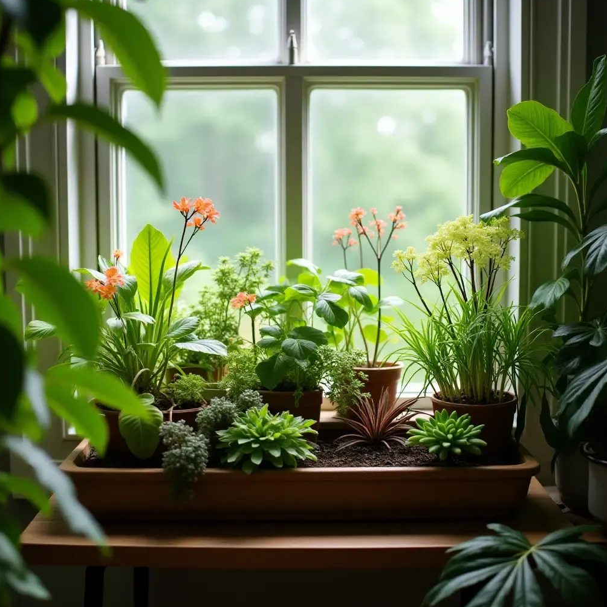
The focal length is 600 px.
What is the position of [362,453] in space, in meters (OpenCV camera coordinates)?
(0.13, 0.34, 1.34)

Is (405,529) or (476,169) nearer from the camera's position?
(405,529)

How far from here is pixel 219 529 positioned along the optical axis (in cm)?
118

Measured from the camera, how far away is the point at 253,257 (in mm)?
1546

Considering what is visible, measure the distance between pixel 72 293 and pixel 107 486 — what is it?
0.77 meters

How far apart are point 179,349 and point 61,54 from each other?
31.3 inches

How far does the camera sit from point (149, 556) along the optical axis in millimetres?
1089

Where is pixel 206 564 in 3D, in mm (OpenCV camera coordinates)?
(-178, 479, 1096)

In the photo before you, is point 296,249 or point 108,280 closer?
point 108,280

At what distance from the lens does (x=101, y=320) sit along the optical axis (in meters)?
1.57

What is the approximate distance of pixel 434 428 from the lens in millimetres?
1240

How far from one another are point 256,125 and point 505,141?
700 millimetres

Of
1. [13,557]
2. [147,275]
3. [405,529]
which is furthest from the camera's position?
[147,275]

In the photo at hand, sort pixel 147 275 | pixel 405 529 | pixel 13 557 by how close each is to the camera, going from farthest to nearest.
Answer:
pixel 147 275 → pixel 405 529 → pixel 13 557

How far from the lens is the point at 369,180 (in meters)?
1.72

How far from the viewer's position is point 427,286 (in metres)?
1.74

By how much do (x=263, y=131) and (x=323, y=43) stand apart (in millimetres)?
300

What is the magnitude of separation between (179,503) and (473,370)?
0.71 m

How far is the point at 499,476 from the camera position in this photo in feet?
3.87

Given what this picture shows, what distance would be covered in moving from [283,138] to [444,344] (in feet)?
2.43

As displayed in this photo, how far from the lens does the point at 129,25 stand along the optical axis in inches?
21.3

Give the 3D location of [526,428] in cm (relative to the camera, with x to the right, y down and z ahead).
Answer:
(58, 33, 155)

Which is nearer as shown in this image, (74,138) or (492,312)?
(492,312)
